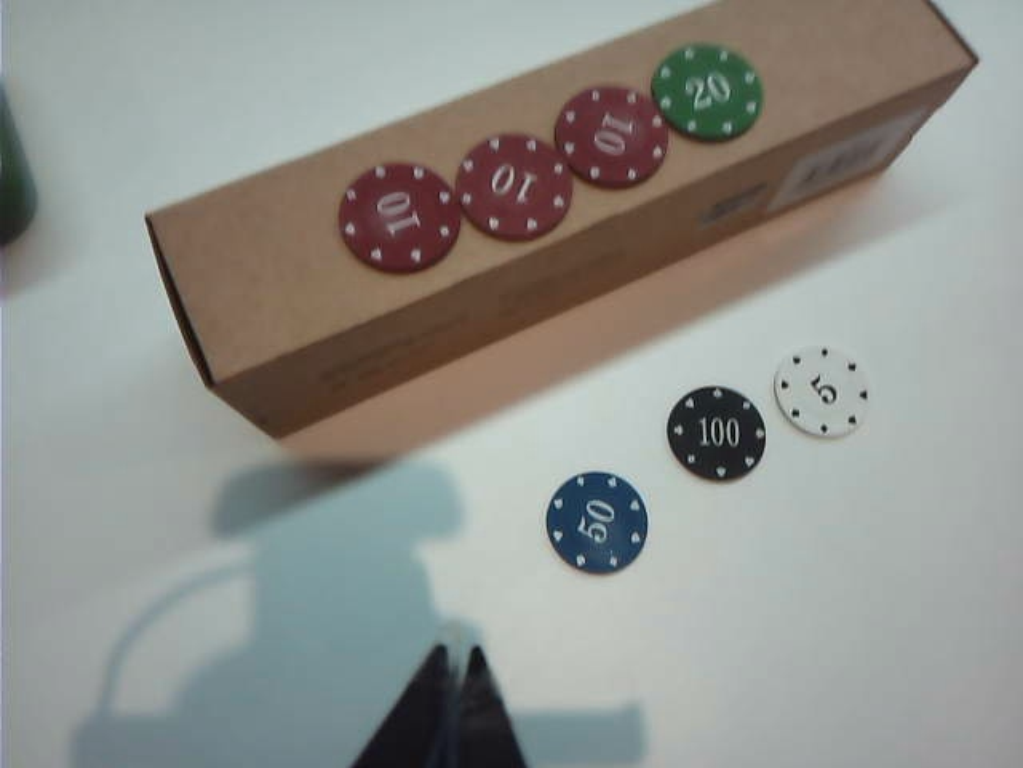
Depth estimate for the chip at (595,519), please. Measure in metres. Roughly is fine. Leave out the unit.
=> 0.28
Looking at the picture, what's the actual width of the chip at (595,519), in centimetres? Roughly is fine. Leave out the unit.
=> 4
